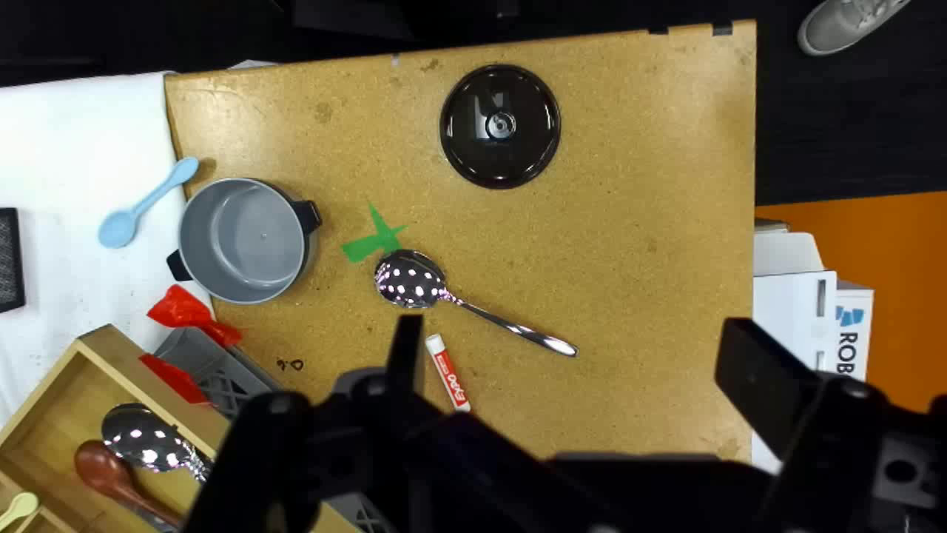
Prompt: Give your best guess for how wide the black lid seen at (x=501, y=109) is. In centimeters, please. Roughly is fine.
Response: 12

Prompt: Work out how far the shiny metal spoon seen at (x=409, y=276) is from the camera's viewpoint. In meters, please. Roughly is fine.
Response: 0.57

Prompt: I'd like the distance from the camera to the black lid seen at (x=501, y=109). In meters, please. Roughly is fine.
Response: 0.54

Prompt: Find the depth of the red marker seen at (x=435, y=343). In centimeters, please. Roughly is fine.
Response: 59

